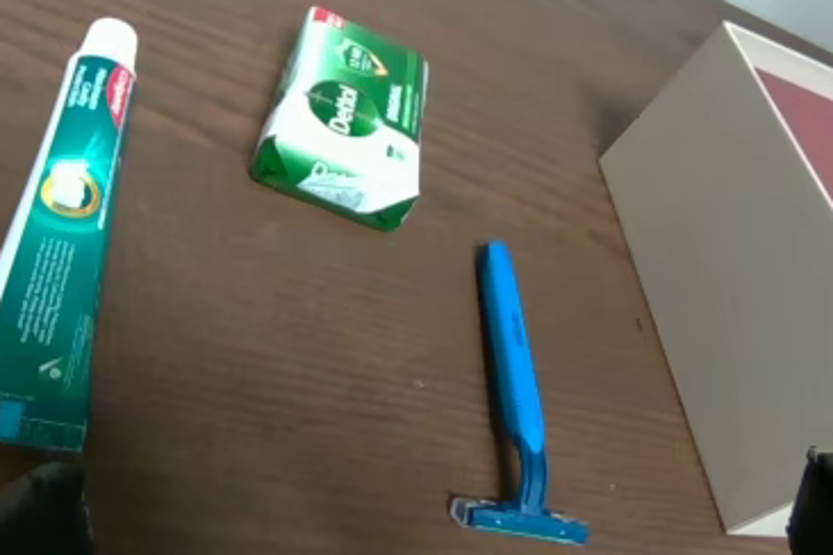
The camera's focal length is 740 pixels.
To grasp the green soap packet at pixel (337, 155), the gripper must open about 54 millimeters.
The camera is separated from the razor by 216 millimeters.
